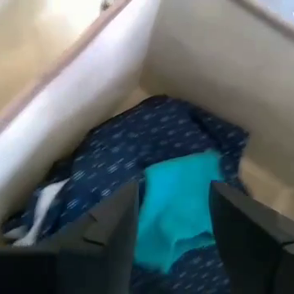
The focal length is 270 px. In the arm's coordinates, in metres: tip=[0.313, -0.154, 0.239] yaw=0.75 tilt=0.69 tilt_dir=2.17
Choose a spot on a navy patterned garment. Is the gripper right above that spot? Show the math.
Navy patterned garment: at (135, 147)
Going straight down, the gripper lands at: (144, 215)
Gap right in the image ≈ -0.011 m
Gap up in the image ≈ 0.063 m
Image right, in the arm's axes = (cos(yaw), sin(yaw)) = (cos(0.75), sin(0.75)) = (0.732, 0.682)
Image up, in the arm's axes = (-sin(yaw), cos(yaw)) = (-0.682, 0.732)
Move = gap right * image right + gap up * image up = -0.011 * (0.732, 0.682) + 0.063 * (-0.682, 0.732) = (-0.051, 0.039) m
New position = tip + move = (0.313, -0.154) + (-0.051, 0.039) = (0.262, -0.115) m
Length of the move = sqrt((-0.051)^2 + 0.039^2) = 0.064 m
Lined up (within 0.02 m)? 0.064 >= 0.02, so no
